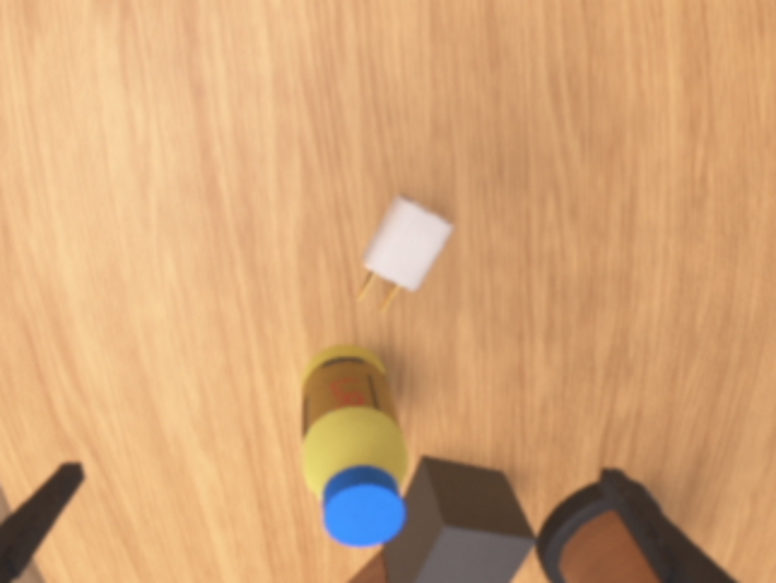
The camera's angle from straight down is 20 deg.
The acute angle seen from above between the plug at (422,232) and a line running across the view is 60 deg.
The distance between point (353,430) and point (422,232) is 9.3 cm.
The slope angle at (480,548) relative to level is 0 deg.
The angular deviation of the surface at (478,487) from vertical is 0 deg.
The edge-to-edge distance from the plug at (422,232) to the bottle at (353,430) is 2.5 cm.
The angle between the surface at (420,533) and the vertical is 0 deg.
